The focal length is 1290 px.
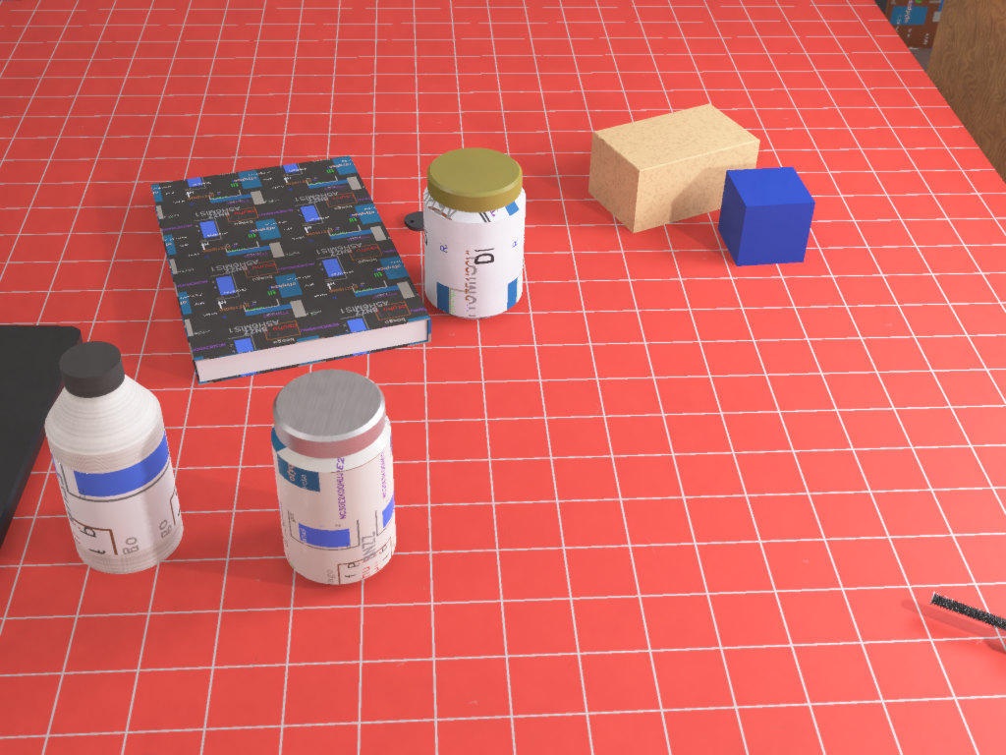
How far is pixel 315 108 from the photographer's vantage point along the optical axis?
1132 millimetres

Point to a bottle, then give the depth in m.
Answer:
(112,463), 0.657 m

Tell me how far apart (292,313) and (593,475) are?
0.237 meters

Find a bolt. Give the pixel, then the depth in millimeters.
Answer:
[969,610], 683 millimeters

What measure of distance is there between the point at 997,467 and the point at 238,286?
50.6 centimetres

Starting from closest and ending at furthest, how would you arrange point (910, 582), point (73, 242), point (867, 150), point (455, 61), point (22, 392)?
point (910, 582) < point (22, 392) < point (73, 242) < point (867, 150) < point (455, 61)

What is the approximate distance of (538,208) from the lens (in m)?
1.010

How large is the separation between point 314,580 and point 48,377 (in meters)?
0.247

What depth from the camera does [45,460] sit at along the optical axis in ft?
2.541

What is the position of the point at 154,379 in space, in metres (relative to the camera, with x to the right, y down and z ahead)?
(-0.225, 0.002, 0.836)

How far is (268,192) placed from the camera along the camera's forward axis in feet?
3.221

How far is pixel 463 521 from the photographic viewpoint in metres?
0.743

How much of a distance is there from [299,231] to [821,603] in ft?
1.513

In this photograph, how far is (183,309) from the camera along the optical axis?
33.97 inches

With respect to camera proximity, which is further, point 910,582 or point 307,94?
point 307,94

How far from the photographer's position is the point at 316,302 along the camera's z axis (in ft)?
2.862

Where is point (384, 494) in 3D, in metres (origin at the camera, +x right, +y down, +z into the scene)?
(-0.062, 0.061, 0.677)

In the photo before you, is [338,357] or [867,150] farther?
[867,150]

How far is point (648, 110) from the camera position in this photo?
1.143m
